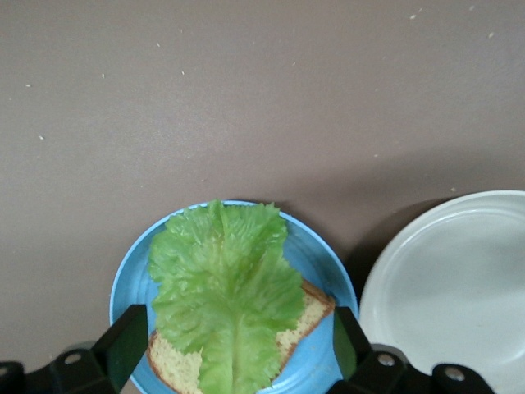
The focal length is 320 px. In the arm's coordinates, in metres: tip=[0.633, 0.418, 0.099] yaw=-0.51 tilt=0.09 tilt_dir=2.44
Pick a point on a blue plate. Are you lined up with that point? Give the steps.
Blue plate: at (310, 371)
Spot straight below the gripper: (256, 270)
Offset right in the picture ≈ 0.041 m
Offset up in the picture ≈ -0.101 m
Picture right, in the arm's axes = (cos(yaw), sin(yaw)) = (cos(-0.51), sin(-0.51)) = (0.873, -0.488)
Picture up, in the arm's axes = (-sin(yaw), cos(yaw)) = (0.488, 0.873)
Move = offset right * picture right + offset up * picture up = 0.041 * (0.873, -0.488) + (-0.101) * (0.488, 0.873) = (-0.013, -0.108) m
Target = tip + move = (0.633, 0.418) + (-0.013, -0.108) = (0.620, 0.310) m
Distance to move = sqrt((-0.013)^2 + (-0.108)^2) = 0.109 m
Lined up (within 0.02 m)? 0.109 >= 0.02, so no
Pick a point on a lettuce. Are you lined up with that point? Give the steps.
Lettuce: at (230, 291)
Spot straight below the gripper: (256, 270)
Offset right in the picture ≈ -0.021 m
Offset up in the picture ≈ -0.020 m
Picture right, in the arm's axes = (cos(yaw), sin(yaw)) = (cos(-0.51), sin(-0.51)) = (0.873, -0.488)
Picture up, in the arm's axes = (-sin(yaw), cos(yaw)) = (0.488, 0.873)
Move = offset right * picture right + offset up * picture up = -0.021 * (0.873, -0.488) + (-0.020) * (0.488, 0.873) = (-0.028, -0.007) m
Target = tip + move = (0.633, 0.418) + (-0.028, -0.007) = (0.605, 0.411) m
Distance to move = sqrt((-0.028)^2 + (-0.007)^2) = 0.029 m
Lined up (within 0.02 m)? 0.029 >= 0.02, so no
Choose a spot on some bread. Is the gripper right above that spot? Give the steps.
Bread: at (175, 368)
Spot straight below the gripper: (256, 270)
Offset right in the picture ≈ -0.071 m
Offset up in the picture ≈ -0.090 m
Picture right, in the arm's axes = (cos(yaw), sin(yaw)) = (cos(-0.51), sin(-0.51)) = (0.873, -0.488)
Picture up, in the arm's axes = (-sin(yaw), cos(yaw)) = (0.488, 0.873)
Move = offset right * picture right + offset up * picture up = -0.071 * (0.873, -0.488) + (-0.090) * (0.488, 0.873) = (-0.106, -0.044) m
Target = tip + move = (0.633, 0.418) + (-0.106, -0.044) = (0.527, 0.374) m
Distance to move = sqrt((-0.106)^2 + (-0.044)^2) = 0.115 m
Lined up (within 0.02 m)? 0.115 >= 0.02, so no
